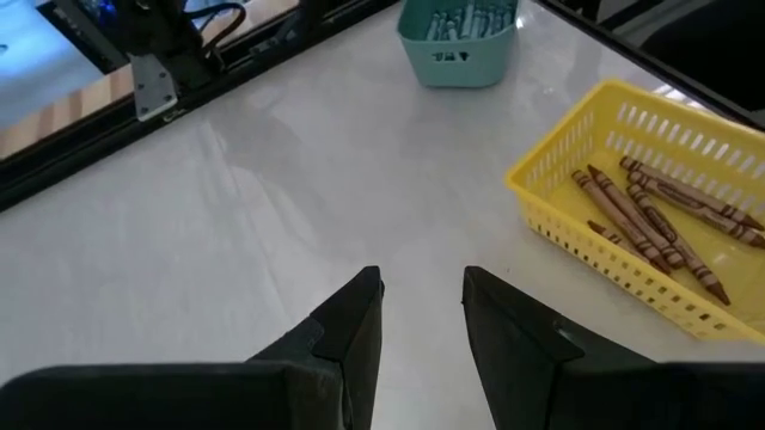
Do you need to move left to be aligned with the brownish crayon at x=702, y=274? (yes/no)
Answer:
no
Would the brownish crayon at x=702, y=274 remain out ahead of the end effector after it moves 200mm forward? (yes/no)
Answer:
no
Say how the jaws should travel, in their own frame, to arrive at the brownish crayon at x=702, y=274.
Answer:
You'd move 177mm right, 53mm down and 106mm forward.
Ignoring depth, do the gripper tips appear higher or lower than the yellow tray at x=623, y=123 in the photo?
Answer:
In the photo, the gripper tips appear lower than the yellow tray at x=623, y=123.
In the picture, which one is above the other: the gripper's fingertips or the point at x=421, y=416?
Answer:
The gripper's fingertips appear above the point at x=421, y=416 in the picture.
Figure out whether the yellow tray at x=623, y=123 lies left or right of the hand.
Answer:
For the yellow tray, it's right.
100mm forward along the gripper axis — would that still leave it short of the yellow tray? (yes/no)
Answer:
yes
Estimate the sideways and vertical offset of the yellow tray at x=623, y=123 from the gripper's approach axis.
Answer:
Go 158mm right and 25mm up.
